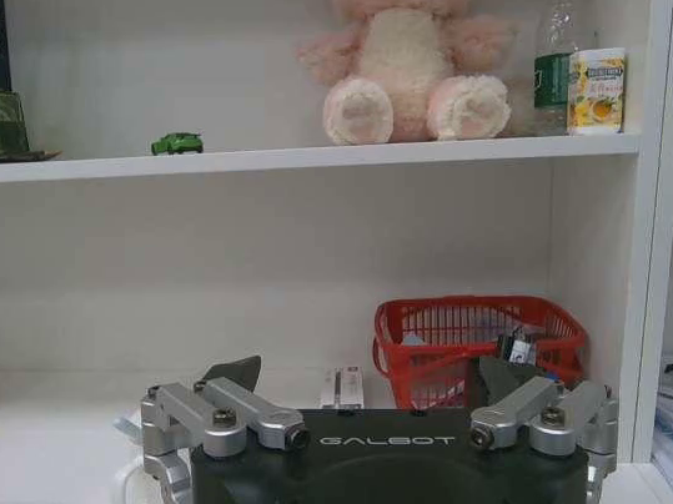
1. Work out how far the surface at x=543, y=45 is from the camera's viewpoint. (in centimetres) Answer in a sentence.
Measured from the camera, the surface at x=543, y=45 is 53.7 cm away.
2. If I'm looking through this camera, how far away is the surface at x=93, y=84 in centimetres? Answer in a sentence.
In this image, the depth of the surface at x=93, y=84 is roughly 72.3 cm.
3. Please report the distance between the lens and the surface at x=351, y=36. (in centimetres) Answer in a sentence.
Along the camera's viewing axis, the surface at x=351, y=36 is 56.7 cm out.
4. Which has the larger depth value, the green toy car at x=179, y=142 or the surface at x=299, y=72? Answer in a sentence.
For the green toy car at x=179, y=142 versus the surface at x=299, y=72, the deeper object is the surface at x=299, y=72.
